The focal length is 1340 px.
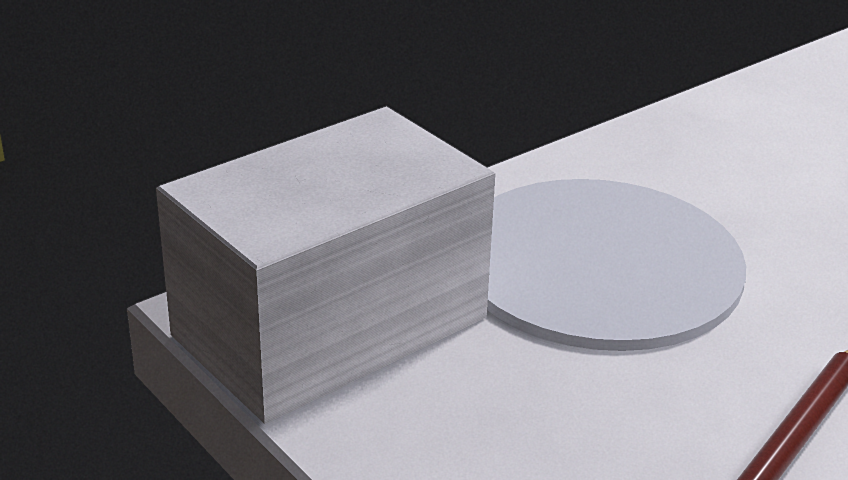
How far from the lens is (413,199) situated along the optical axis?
366 mm

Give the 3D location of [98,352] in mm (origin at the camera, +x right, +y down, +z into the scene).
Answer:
(-423, 146, 1739)

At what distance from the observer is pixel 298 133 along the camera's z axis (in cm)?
224.5

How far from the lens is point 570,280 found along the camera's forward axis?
0.420m

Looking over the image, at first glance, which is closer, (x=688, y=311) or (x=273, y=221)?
(x=273, y=221)

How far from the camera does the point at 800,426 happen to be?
358 mm

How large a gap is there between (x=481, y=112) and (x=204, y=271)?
1.981m

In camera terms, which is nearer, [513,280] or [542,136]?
[513,280]

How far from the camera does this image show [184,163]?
215.2cm

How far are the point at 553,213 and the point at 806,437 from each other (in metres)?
0.127

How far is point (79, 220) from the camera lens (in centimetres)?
200.3

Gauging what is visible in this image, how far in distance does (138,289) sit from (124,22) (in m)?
0.910

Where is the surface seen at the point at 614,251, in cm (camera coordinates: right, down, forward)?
(6.2, 0.4, 43.5)

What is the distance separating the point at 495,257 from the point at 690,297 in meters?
0.063

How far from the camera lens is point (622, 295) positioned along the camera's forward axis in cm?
41.4

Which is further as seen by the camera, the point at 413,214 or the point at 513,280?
the point at 513,280

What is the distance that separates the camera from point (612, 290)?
41.6 cm

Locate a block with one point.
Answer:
[325, 257]
